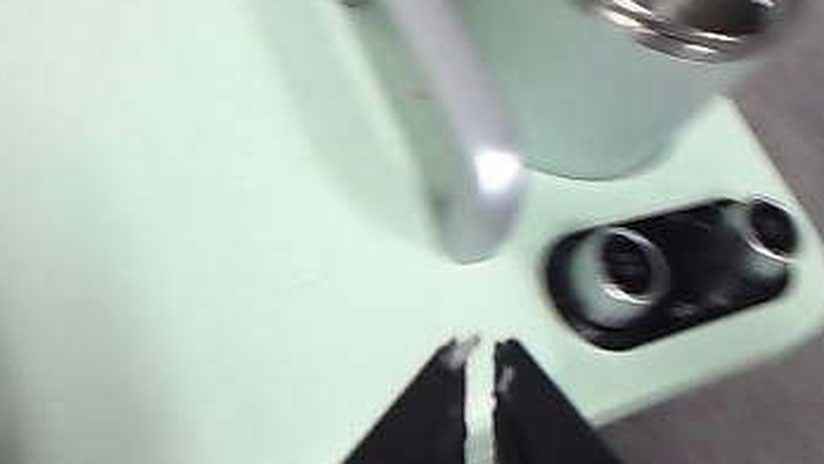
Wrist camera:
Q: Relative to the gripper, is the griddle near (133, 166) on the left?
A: Yep.
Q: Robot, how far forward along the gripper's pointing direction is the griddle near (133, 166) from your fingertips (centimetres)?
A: 18.5 cm.
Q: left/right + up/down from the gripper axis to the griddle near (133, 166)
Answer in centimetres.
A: Left: 10.2 cm / down: 5.2 cm.
